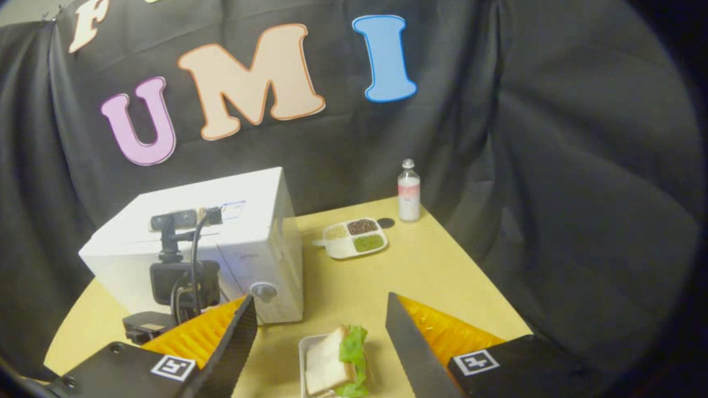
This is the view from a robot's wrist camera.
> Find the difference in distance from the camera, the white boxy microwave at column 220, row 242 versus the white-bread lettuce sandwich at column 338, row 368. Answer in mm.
54
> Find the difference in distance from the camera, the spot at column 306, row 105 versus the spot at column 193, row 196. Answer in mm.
196
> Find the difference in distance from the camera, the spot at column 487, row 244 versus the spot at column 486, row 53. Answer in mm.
349
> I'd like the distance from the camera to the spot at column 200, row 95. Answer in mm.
577
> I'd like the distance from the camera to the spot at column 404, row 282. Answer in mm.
523
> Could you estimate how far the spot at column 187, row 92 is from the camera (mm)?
564
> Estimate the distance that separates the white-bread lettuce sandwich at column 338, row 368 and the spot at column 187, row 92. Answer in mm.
790
